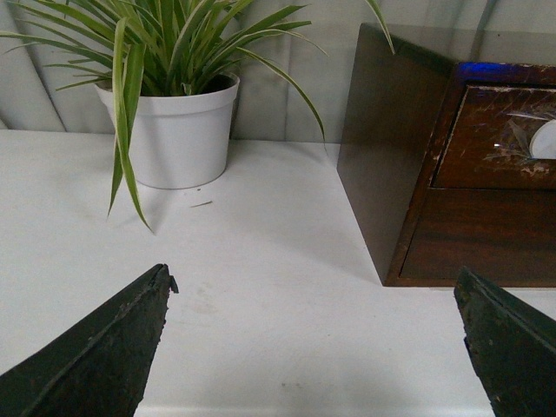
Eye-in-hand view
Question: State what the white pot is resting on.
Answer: The white pot is resting on a white surface.

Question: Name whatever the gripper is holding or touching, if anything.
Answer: Nothing; the gripper appears empty.

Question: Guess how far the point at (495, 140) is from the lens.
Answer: 24.9 cm

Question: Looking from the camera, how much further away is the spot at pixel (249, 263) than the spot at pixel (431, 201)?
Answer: 7.7 cm

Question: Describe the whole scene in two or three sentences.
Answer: A leafy green plant in a white pot stands on a white surface, with a dark brown wooden piece of furniture or box to the right. A pale, curtain-like backdrop is behind them. Two dark gripper fingers reach in from the lower left and lower right corners.

